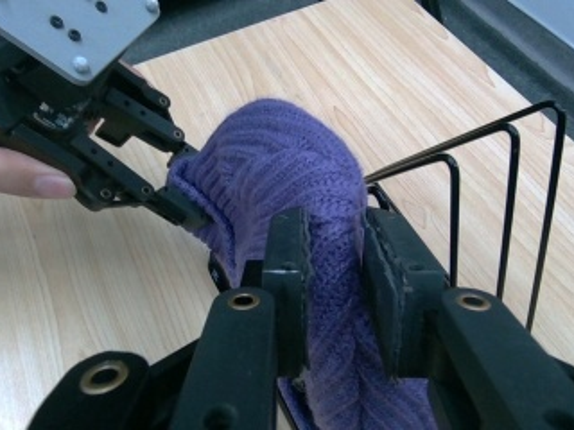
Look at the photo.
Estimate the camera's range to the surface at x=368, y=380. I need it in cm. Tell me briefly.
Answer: Approximately 9.3 cm.
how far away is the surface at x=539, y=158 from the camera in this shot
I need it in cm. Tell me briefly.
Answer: Roughly 35.6 cm.
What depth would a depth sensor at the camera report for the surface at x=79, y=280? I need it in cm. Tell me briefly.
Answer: 31.5 cm from the camera.
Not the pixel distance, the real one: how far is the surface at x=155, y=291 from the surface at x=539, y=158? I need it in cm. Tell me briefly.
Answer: Estimated: 36.2 cm.
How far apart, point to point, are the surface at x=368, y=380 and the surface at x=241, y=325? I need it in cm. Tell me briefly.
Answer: It comes to 4.6 cm.
